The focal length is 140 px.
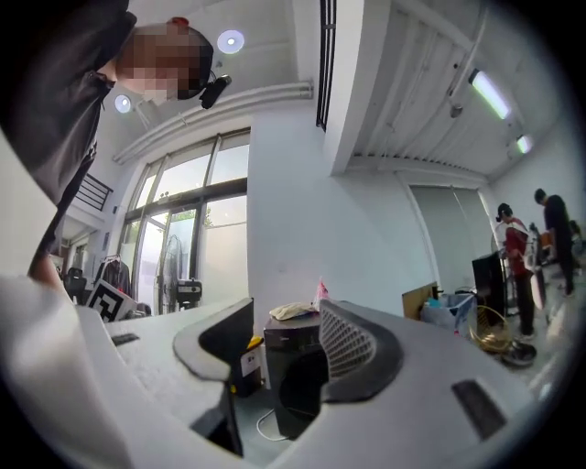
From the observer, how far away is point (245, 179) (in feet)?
6.960

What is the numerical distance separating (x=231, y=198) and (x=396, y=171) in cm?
270.9

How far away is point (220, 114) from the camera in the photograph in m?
2.375

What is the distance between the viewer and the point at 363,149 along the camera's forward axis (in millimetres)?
1635

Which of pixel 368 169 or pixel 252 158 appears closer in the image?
pixel 368 169

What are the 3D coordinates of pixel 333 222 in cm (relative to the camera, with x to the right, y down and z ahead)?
(54.4, -13.5, 156.3)

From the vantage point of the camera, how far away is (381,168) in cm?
167.1

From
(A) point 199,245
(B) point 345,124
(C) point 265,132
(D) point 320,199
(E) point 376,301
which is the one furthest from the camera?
(C) point 265,132

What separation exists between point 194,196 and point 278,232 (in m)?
1.750

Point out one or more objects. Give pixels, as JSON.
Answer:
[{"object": "washing machine", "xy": [293, 366]}]

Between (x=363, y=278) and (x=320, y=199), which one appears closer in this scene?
(x=363, y=278)

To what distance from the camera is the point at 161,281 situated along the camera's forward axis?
1.775m

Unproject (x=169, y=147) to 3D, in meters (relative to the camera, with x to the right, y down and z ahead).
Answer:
(-3.108, -2.281, 2.662)

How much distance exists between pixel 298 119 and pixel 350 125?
1.751 meters

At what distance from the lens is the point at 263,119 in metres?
2.370

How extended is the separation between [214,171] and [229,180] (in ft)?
1.874

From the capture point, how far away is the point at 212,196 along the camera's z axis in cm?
214.6

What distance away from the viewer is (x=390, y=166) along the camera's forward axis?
1.665 metres
